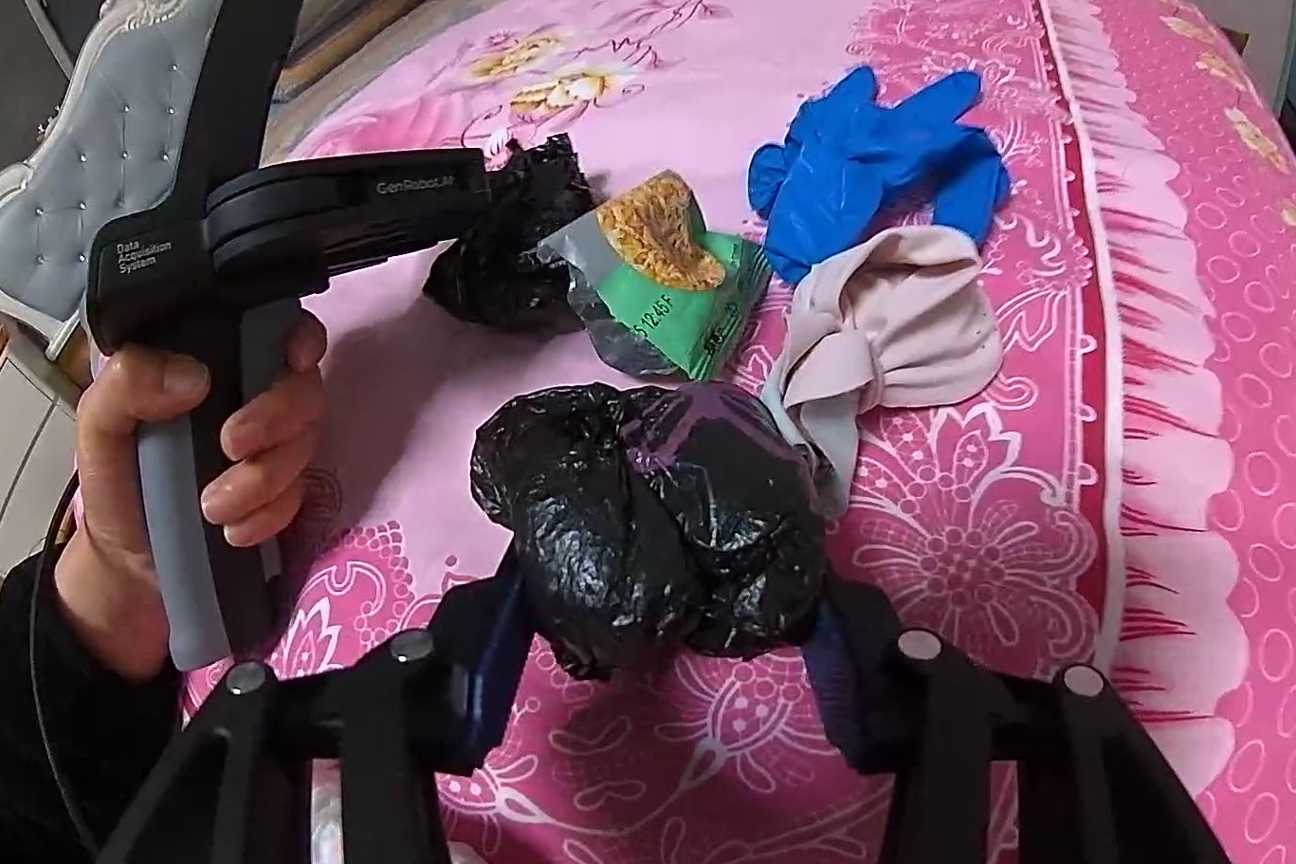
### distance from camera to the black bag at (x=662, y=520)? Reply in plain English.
The depth of the black bag at (x=662, y=520) is 9.5 cm.

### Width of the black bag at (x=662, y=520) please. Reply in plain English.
The estimated width of the black bag at (x=662, y=520) is 5.4 cm.

